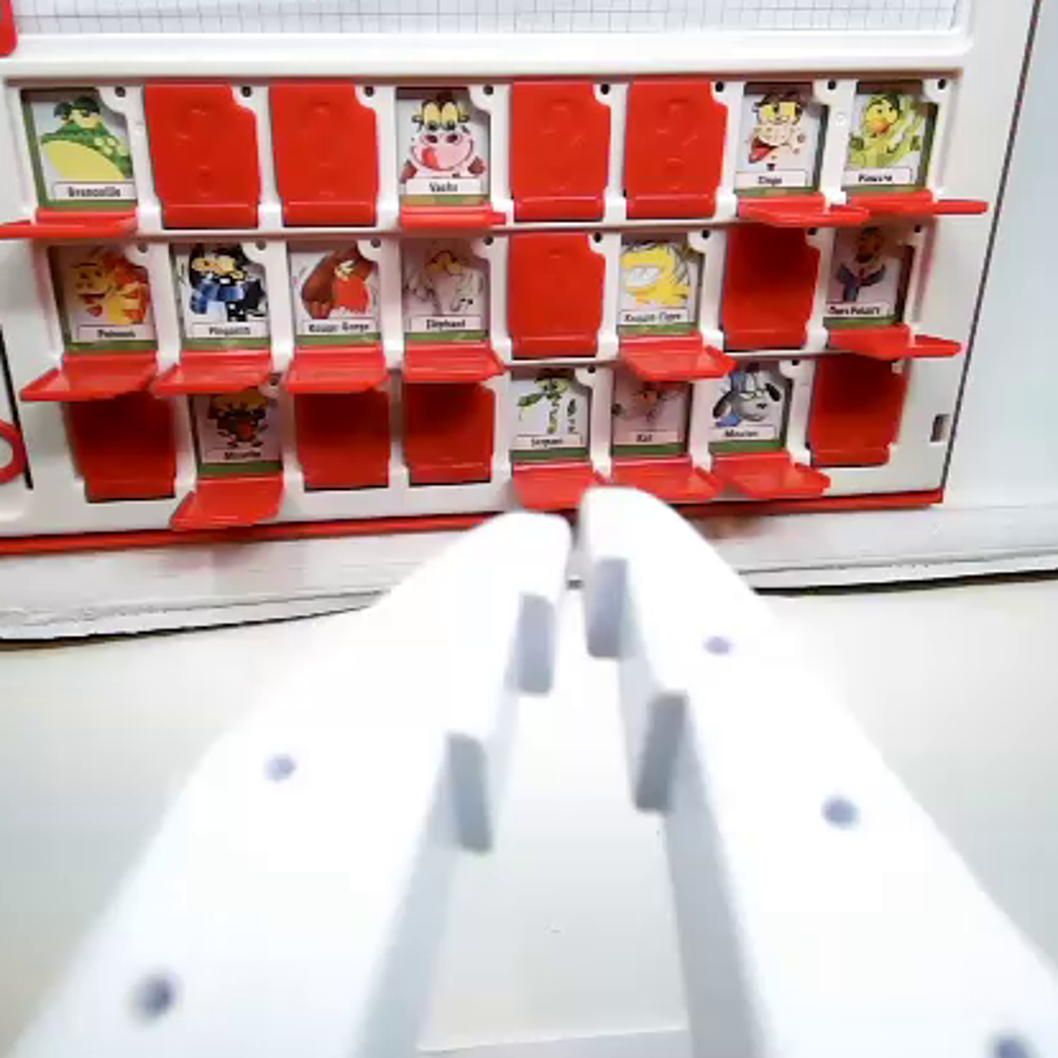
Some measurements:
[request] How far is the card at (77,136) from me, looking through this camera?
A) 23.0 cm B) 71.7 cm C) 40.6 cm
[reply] A) 23.0 cm
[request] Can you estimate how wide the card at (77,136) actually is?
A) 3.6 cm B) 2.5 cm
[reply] B) 2.5 cm
